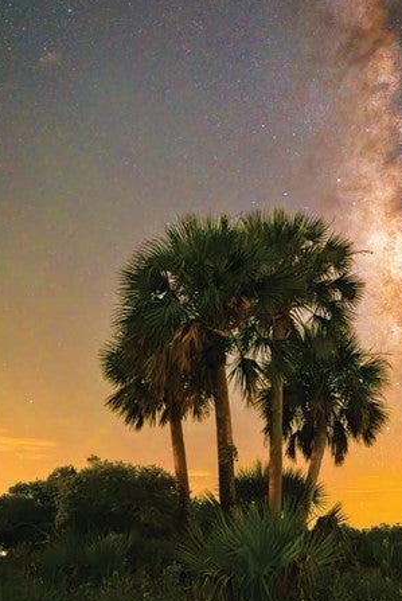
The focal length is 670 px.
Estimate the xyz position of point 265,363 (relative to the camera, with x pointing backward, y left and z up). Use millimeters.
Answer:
(-21902, -2136, -2091)

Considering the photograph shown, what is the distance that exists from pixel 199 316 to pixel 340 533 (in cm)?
719

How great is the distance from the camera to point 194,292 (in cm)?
1974

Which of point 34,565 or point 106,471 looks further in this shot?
point 106,471

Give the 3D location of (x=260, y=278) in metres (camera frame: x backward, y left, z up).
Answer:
(-19.79, -1.77, 0.62)

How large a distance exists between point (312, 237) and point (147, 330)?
23.0ft

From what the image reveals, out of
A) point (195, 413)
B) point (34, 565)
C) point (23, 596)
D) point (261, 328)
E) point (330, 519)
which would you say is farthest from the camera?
point (195, 413)

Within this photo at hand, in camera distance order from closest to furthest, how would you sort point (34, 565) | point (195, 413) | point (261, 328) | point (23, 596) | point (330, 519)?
point (23, 596) → point (34, 565) → point (330, 519) → point (261, 328) → point (195, 413)

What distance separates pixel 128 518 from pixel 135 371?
216 inches

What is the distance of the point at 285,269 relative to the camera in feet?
68.0

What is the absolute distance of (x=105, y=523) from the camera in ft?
75.1

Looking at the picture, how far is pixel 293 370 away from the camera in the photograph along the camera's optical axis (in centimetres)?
2178

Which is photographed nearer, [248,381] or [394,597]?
[394,597]

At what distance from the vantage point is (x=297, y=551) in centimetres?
820

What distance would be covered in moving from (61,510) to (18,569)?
13630mm

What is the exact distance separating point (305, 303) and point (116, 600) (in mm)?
15704

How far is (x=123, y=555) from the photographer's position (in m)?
12.6

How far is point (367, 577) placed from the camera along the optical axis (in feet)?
33.1

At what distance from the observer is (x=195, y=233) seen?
64.7 feet

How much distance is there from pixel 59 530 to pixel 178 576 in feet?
43.9

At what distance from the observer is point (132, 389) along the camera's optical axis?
84.5 feet

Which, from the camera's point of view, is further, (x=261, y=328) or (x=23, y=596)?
(x=261, y=328)

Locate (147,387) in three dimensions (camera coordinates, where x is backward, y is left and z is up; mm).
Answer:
(-25221, 1974, -3285)
